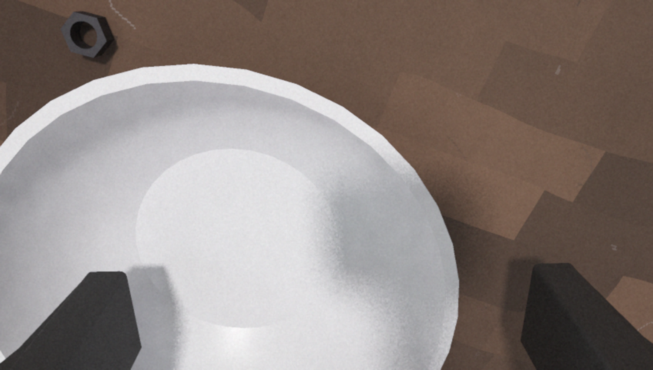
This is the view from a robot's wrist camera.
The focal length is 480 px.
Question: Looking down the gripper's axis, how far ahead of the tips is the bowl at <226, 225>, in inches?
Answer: Around 0.8 in forward.

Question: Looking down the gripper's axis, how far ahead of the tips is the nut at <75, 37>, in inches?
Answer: Around 0.9 in forward.

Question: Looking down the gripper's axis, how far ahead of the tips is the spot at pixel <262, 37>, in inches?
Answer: Around 1.0 in forward.

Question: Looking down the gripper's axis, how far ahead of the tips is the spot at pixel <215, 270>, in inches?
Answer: Around 0.8 in forward.

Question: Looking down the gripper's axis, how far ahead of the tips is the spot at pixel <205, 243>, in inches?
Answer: Around 0.8 in forward.

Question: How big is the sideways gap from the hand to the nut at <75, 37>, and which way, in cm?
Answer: Just about 6.3 cm left.

